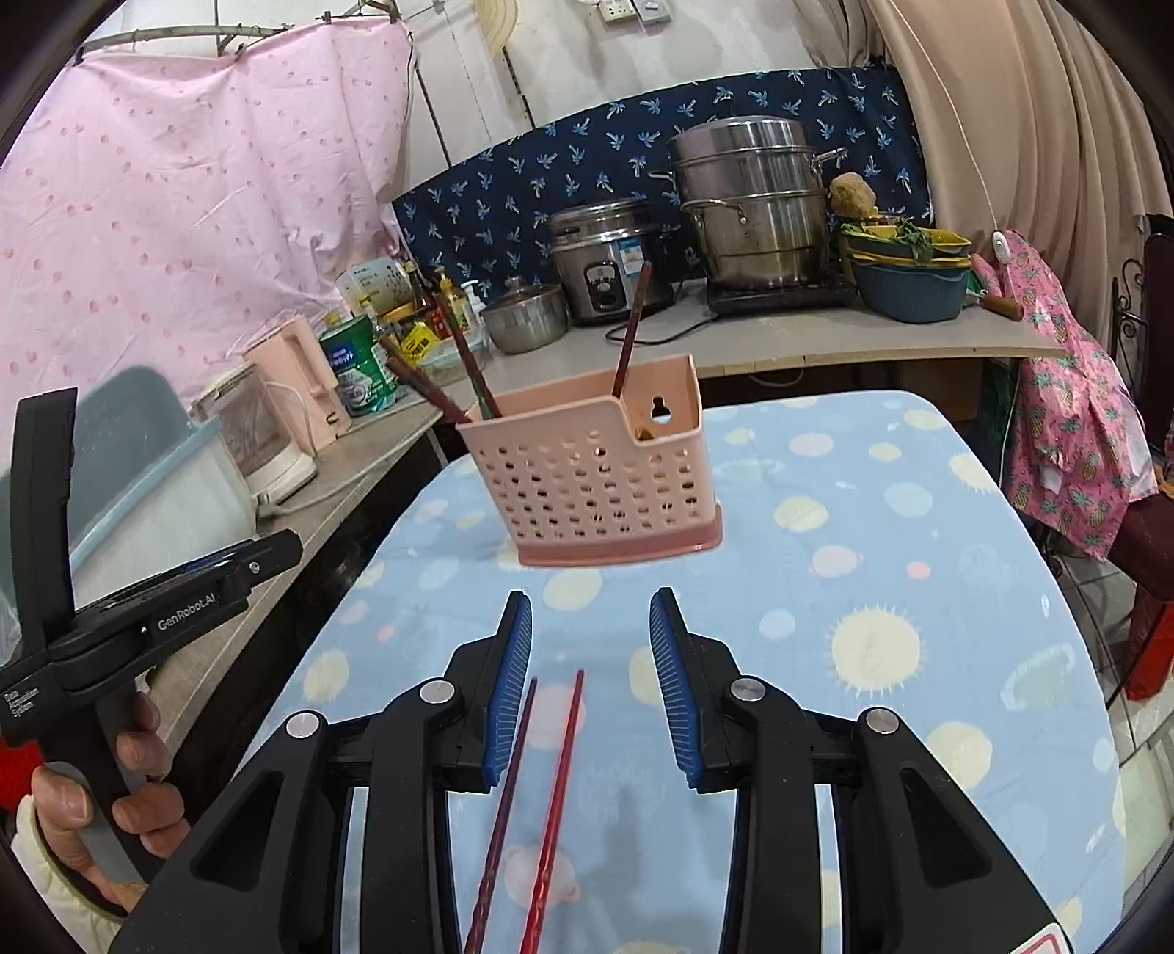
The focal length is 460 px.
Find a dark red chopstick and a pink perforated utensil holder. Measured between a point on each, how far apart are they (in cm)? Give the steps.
Dark red chopstick: at (625, 356), depth ≈ 32.8 cm
Pink perforated utensil holder: at (580, 492), depth ≈ 34.7 cm
Difference across the image ≈ 10.6 cm
Depth difference = 34.7 - 32.8 = 1.9 cm
Distance = √(difference across the image² + depth difference²) = √(10.6² + 1.9²) = 10.8 cm
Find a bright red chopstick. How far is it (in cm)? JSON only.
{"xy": [548, 866], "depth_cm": 18.5}
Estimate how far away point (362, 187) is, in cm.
89.2
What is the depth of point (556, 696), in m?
0.285
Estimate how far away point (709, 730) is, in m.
0.070
